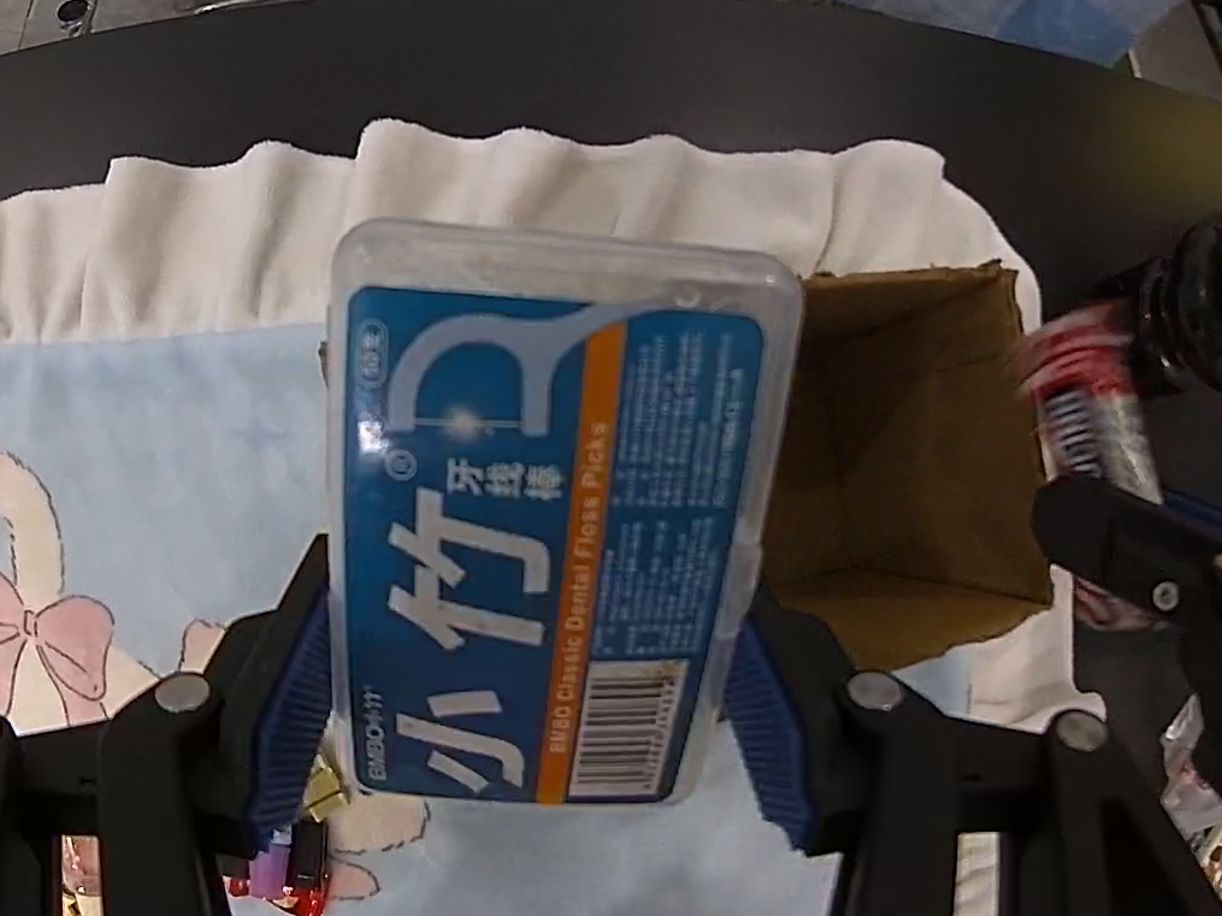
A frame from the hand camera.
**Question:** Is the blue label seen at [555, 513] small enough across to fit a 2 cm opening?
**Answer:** No.

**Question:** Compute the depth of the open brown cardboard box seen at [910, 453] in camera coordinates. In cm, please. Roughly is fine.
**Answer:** 25 cm.

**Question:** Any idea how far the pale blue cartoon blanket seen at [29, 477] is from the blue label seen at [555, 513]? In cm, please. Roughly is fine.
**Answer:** 31 cm.

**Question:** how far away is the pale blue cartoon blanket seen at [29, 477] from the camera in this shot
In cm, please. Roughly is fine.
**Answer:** 28 cm.

